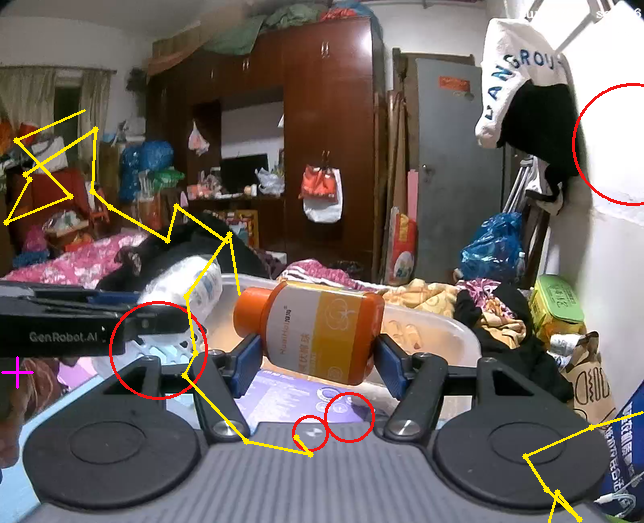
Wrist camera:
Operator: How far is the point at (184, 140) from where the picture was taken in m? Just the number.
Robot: 2.64
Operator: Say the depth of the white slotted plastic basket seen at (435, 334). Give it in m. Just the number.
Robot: 0.24
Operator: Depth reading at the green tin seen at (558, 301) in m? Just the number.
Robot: 0.77
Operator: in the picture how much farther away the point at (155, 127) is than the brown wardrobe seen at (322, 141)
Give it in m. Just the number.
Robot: 0.52
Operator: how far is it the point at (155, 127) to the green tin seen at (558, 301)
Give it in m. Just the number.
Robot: 3.72
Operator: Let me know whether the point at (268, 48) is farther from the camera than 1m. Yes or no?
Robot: Yes
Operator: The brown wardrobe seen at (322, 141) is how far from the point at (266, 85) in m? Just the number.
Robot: 0.75
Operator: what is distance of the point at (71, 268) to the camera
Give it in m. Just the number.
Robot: 1.20
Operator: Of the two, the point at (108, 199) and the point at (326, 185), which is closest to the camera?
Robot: point at (326, 185)
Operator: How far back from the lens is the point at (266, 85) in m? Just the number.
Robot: 2.19
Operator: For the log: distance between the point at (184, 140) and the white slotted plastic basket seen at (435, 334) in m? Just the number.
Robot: 3.15
